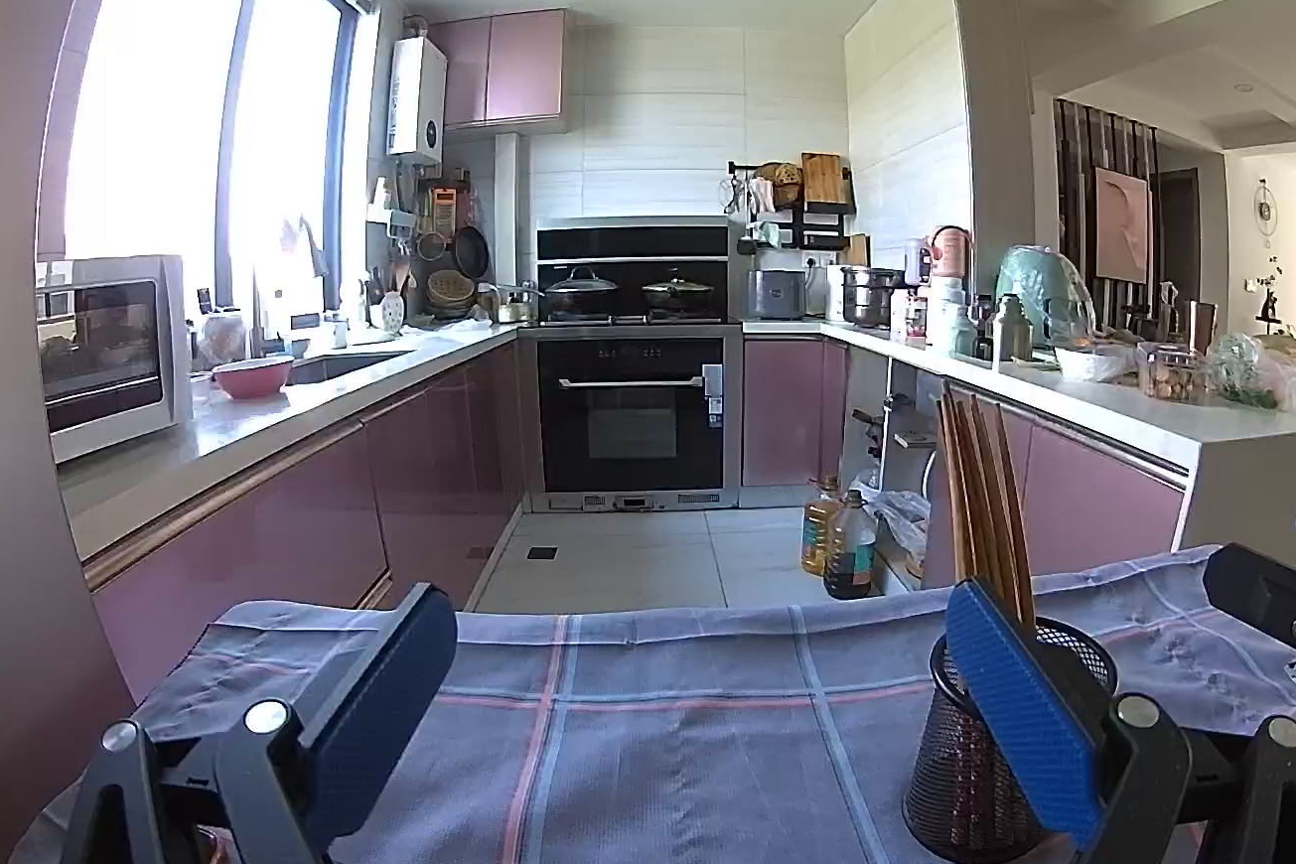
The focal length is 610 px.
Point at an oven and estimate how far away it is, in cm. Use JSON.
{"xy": [636, 417], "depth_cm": 244.0}
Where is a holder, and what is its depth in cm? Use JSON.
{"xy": [978, 775], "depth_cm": 20.5}
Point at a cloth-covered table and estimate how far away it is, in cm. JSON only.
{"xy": [675, 775], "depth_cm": 28.2}
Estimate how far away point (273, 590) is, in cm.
65.7
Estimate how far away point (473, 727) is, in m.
0.307
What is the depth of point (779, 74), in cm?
272.4
